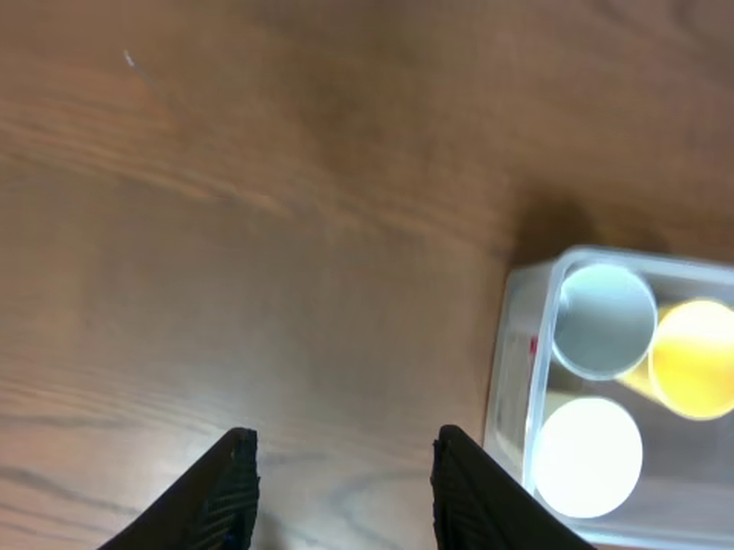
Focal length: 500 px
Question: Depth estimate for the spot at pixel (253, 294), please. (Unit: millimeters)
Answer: 383

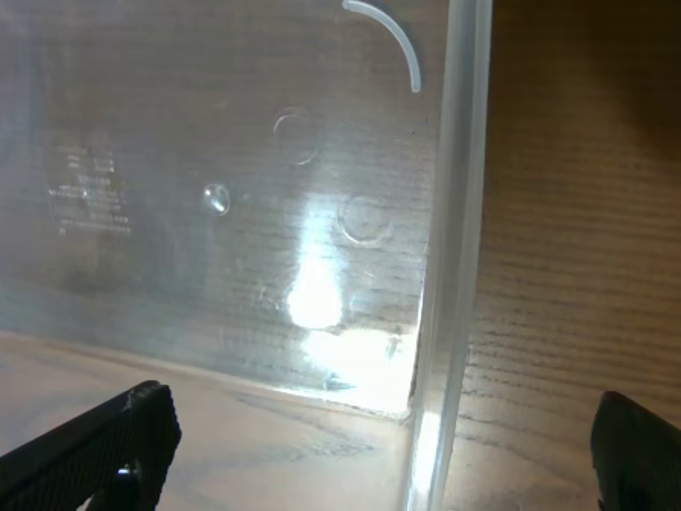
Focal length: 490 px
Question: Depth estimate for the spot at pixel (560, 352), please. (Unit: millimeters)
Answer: 176

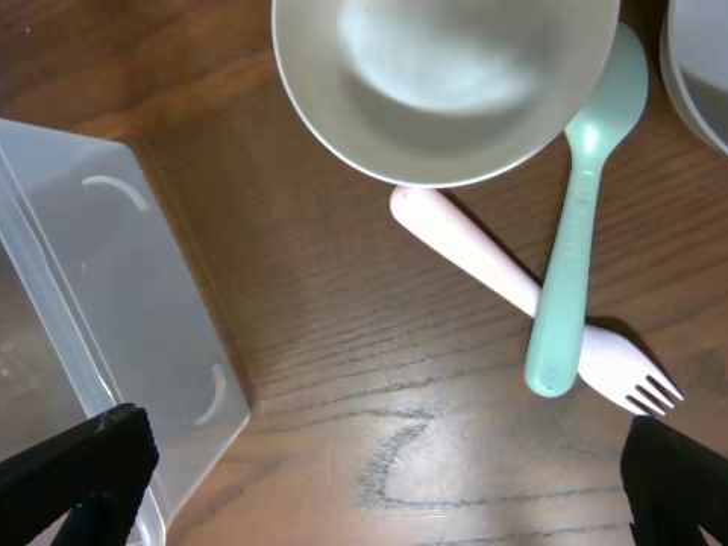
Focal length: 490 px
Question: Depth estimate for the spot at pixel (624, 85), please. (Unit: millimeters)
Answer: 192

